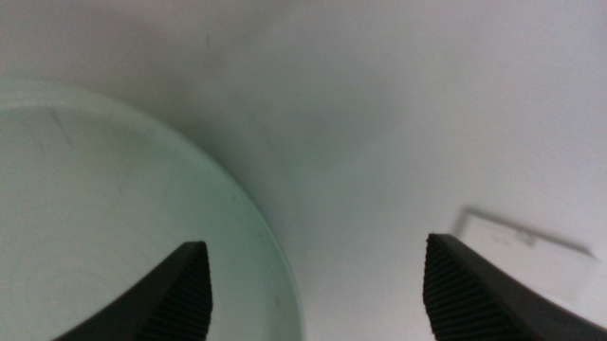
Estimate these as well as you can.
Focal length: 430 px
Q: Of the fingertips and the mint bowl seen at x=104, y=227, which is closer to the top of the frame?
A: the mint bowl seen at x=104, y=227
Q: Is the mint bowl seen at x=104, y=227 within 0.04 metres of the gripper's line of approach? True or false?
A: false
